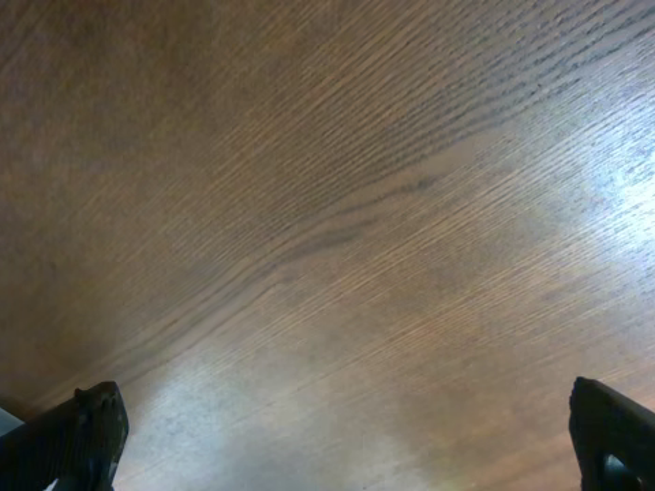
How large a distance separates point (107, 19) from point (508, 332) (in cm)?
26.7

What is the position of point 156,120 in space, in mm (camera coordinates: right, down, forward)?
(-83, -61, 217)

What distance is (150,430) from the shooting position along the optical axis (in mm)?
343

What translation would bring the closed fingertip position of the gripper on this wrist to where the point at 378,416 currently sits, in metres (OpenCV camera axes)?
(0.035, 0.088, 0.220)

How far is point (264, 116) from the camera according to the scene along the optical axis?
0.212 meters

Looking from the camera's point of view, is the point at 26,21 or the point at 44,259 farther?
the point at 44,259

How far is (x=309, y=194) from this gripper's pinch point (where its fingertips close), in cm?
14.9

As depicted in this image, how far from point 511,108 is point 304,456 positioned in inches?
11.33

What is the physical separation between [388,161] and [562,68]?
0.086 meters

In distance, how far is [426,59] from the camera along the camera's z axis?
7.60 inches

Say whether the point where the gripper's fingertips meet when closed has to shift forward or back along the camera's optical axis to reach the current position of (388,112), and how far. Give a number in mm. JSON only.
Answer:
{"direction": "forward", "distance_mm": 111}

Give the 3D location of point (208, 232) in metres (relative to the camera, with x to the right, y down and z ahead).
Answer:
(-0.066, -0.007, 0.247)

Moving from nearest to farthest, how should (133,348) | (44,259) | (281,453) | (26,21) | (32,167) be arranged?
1. (26,21)
2. (32,167)
3. (44,259)
4. (133,348)
5. (281,453)

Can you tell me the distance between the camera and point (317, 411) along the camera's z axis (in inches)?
12.45

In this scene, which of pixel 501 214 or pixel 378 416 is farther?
pixel 378 416

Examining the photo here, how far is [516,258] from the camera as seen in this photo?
24.0 centimetres

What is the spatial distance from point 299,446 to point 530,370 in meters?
0.178

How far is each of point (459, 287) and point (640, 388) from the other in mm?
150

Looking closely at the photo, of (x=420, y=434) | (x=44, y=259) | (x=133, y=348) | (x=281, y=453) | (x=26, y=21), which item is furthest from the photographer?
(x=281, y=453)

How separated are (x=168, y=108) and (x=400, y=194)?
4.77 inches

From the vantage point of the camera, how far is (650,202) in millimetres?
218

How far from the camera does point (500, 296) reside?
0.833 ft

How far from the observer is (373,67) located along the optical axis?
0.196 m

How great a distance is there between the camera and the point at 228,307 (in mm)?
274

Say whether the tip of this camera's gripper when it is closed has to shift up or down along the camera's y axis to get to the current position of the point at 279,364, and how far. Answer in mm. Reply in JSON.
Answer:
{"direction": "down", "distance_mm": 45}

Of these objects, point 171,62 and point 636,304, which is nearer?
point 171,62

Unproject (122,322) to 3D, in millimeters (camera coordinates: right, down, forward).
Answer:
(-132, 50, 288)
